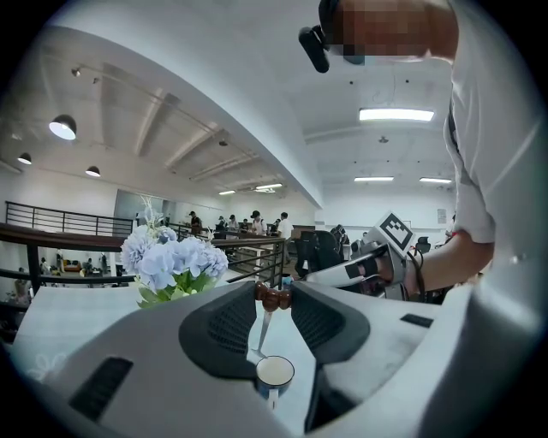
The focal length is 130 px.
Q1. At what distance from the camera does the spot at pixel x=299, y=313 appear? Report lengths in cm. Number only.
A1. 8.3

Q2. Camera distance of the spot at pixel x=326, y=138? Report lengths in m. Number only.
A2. 2.798

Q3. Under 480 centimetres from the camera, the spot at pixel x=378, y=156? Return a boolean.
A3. true

